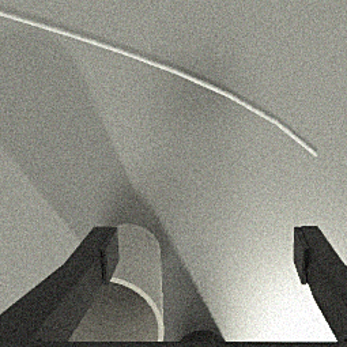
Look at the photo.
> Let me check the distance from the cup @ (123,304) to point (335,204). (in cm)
17.8cm
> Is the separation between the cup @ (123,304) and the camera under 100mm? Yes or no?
no
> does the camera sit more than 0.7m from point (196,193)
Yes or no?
no
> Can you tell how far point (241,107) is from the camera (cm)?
30.2cm
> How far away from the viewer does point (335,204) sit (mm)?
322mm
